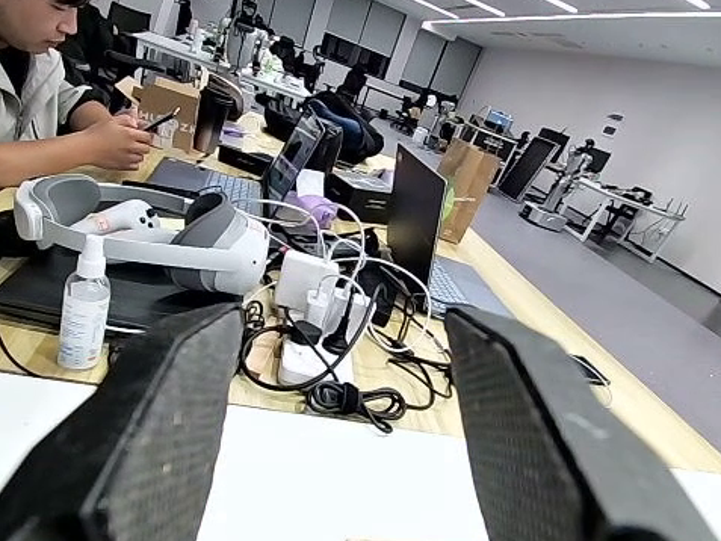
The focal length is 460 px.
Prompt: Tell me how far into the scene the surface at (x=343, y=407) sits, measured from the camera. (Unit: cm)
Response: approximately 50.6 cm

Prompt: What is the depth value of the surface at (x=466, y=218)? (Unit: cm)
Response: approximately 142.6 cm

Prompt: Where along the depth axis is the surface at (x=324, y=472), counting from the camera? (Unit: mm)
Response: approximately 425 mm

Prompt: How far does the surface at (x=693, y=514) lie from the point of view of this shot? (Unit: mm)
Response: approximately 51 mm

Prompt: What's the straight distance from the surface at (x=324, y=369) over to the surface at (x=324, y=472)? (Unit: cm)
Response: approximately 13.8 cm

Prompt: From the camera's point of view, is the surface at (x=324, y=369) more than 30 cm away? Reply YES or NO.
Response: YES

